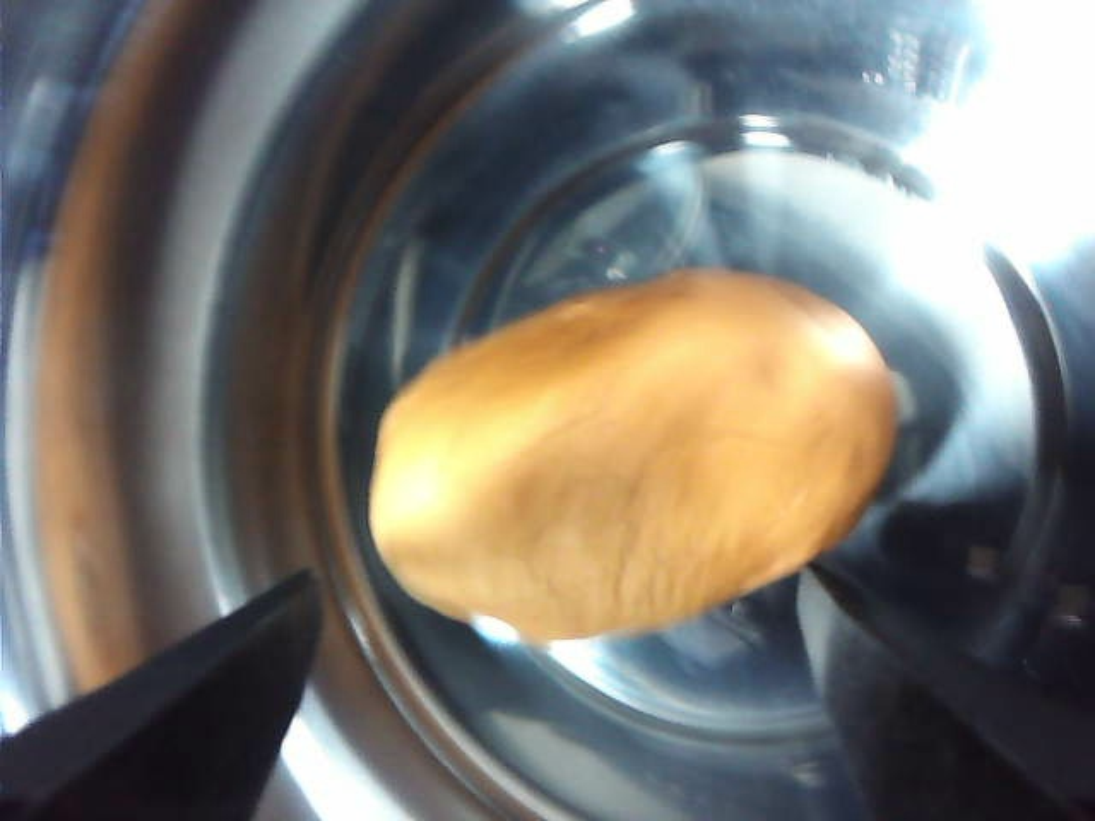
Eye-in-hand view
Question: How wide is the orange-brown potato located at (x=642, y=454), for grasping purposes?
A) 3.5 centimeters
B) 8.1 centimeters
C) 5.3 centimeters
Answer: C

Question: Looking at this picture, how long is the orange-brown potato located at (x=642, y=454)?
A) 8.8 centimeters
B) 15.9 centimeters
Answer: A

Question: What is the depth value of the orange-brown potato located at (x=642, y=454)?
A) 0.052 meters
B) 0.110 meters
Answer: B

